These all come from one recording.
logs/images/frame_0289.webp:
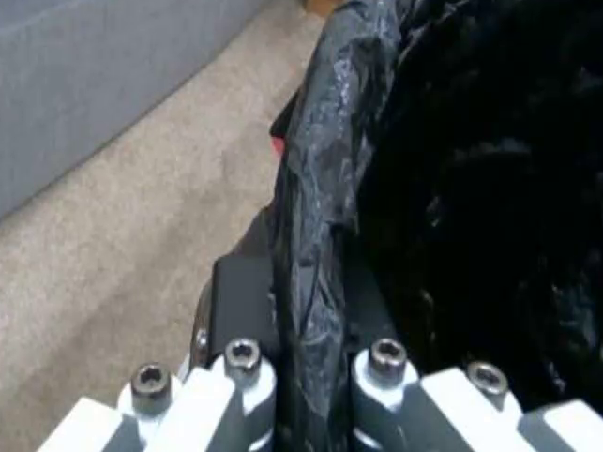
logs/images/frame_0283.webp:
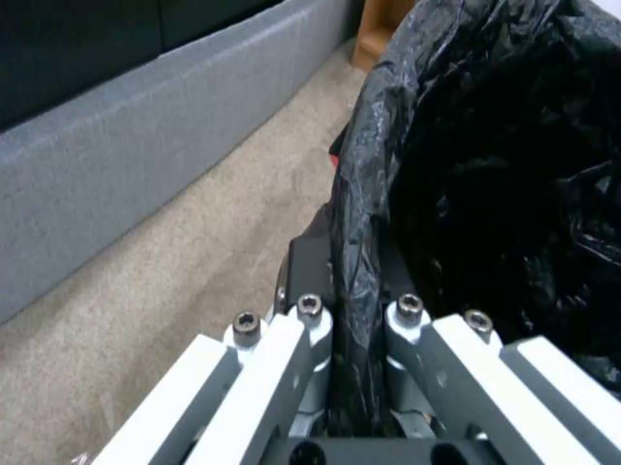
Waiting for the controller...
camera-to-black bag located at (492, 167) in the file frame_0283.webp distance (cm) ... 19.1
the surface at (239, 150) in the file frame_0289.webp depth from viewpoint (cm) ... 69.7
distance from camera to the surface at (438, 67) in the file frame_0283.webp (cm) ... 13.6
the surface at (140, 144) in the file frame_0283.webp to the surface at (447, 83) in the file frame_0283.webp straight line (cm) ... 43.5
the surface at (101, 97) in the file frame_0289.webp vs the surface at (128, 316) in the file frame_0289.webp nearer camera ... surface at (128, 316) in the file frame_0289.webp
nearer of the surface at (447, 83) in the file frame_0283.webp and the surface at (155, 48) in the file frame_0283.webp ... surface at (447, 83) in the file frame_0283.webp
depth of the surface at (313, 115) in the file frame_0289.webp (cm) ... 11.9
